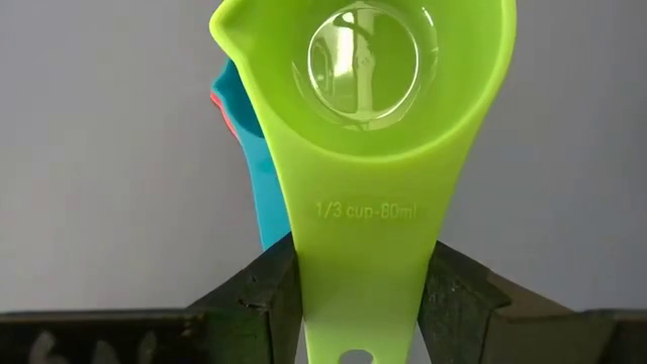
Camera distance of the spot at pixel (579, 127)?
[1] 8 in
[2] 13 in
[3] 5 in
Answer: 1
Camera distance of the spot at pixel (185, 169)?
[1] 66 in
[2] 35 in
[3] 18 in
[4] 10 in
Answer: 4
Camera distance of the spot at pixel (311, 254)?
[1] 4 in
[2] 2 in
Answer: 1
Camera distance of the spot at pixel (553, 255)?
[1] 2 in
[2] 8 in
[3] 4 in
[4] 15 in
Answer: 2
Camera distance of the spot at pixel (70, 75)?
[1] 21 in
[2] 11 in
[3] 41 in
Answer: 2
